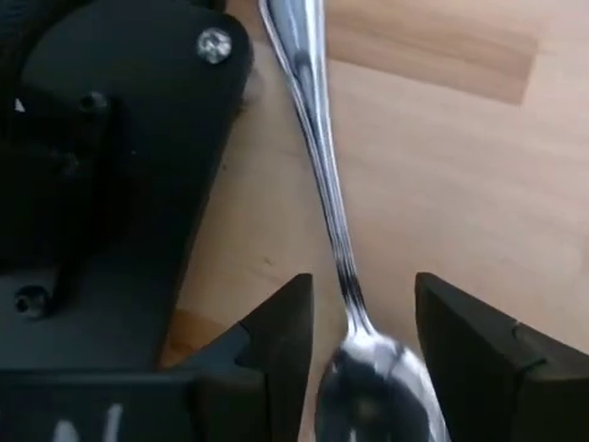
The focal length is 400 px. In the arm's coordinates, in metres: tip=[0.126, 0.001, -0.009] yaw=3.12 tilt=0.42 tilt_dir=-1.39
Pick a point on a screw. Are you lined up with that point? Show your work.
Screw: pixel (95, 103)
Going straight down, the gripper lands at: (367, 288)
Gap right in the picture ≈ -0.075 m
Gap up in the picture ≈ 0.052 m
Picture right, in the arm's axes = (cos(yaw), sin(yaw)) = (cos(3.12), sin(3.12)) = (-1.000, 0.022)
Picture up, in the arm's axes = (-sin(yaw), cos(yaw)) = (-0.022, -1.000)
Move = gap right × picture right + gap up × picture up = -0.075 × (-1.000, 0.022) + 0.052 × (-0.022, -1.000) = (0.074, -0.054) m
New position = tip + move = (0.126, 0.001) + (0.074, -0.054) = (0.200, -0.053) m
Length of the move = √(0.074² + (-0.054)²) = 0.092 m
Lined up (within 0.02 m)? 0.092 ≥ 0.02, so no
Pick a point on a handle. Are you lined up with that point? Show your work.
Handle: pixel (297, 74)
Going straight down, the gripper lands at: (367, 288)
Gap right in the picture ≈ -0.021 m
Gap up in the picture ≈ 0.068 m
Picture right, in the arm's axes = (cos(yaw), sin(yaw)) = (cos(3.12), sin(3.12)) = (-1.000, 0.022)
Picture up, in the arm's axes = (-sin(yaw), cos(yaw)) = (-0.022, -1.000)
Move = gap right × picture right + gap up × picture up = -0.021 × (-1.000, 0.022) + 0.068 × (-0.022, -1.000) = (0.020, -0.068) m
New position = tip + move = (0.126, 0.001) + (0.020, -0.068) = (0.146, -0.067) m
Length of the move = √(0.020² + (-0.068)²) = 0.071 m
Lined up (within 0.02 m)? 0.071 ≥ 0.02, so no
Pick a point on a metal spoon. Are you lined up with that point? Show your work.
Metal spoon: pixel (328, 209)
Going straight down, the gripper lands at: (367, 288)
Gap right in the picture ≈ -0.013 m
Gap up in the picture ≈ 0.025 m
Picture right, in the arm's axes = (cos(yaw), sin(yaw)) = (cos(3.12), sin(3.12)) = (-1.000, 0.022)
Picture up, in the arm's axes = (-sin(yaw), cos(yaw)) = (-0.022, -1.000)
Move = gap right × picture right + gap up × picture up = -0.013 × (-1.000, 0.022) + 0.025 × (-0.022, -1.000) = (0.012, -0.025) m
New position = tip + move = (0.126, 0.001) + (0.012, -0.025) = (0.138, -0.024) m
Length of the move = √(0.012² + (-0.025)²) = 0.028 m
Lined up (within 0.02 m)? 0.028 ≥ 0.02, so no
